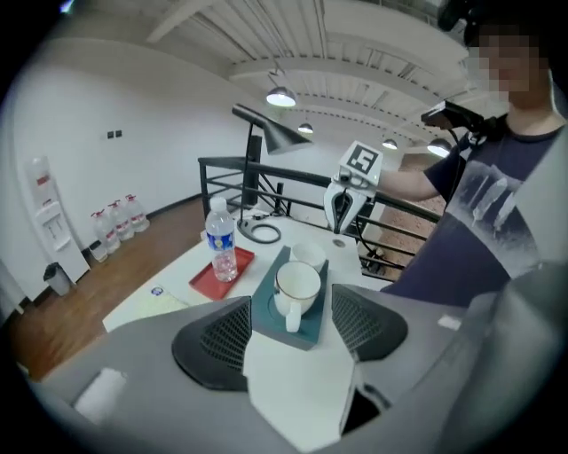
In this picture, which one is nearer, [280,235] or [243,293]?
[243,293]

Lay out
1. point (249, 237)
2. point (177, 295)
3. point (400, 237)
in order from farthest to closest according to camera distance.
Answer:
point (400, 237)
point (249, 237)
point (177, 295)

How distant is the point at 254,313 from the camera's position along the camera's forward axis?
227 millimetres

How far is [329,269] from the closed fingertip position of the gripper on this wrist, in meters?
0.39

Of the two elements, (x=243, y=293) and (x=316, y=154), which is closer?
(x=243, y=293)

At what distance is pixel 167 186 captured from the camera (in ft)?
5.55

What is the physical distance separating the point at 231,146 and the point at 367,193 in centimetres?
328.4

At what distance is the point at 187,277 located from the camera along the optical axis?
320 millimetres

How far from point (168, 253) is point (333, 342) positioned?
5.755 feet

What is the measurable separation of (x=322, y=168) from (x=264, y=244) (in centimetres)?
412.7

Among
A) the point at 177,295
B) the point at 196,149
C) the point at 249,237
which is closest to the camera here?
the point at 177,295

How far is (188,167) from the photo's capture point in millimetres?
1944

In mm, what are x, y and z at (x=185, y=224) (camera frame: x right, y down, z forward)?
(-1505, 10, 1704)

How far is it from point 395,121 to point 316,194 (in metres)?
2.97

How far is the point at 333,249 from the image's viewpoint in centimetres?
56.3

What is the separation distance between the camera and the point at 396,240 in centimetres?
334.4

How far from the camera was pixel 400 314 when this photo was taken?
4.7 centimetres

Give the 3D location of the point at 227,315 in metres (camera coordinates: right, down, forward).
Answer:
(-0.038, 0.059, 0.073)

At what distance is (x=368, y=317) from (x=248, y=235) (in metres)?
0.51

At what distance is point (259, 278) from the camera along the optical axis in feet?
1.24

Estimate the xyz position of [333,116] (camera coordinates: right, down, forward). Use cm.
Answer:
(140.9, -331.7, 337.3)

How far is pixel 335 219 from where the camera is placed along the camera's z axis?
28.2 cm

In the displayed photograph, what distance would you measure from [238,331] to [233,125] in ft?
11.47

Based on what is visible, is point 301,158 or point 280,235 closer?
point 280,235

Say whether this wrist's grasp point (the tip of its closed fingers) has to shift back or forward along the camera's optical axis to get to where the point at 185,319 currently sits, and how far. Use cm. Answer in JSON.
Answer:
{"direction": "back", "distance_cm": 5.6}

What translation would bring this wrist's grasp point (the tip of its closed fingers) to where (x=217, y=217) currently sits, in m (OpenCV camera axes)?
(-0.150, -0.067, 0.146)

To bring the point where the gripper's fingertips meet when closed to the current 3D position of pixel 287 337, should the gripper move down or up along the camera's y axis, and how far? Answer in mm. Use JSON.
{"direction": "down", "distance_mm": 157}
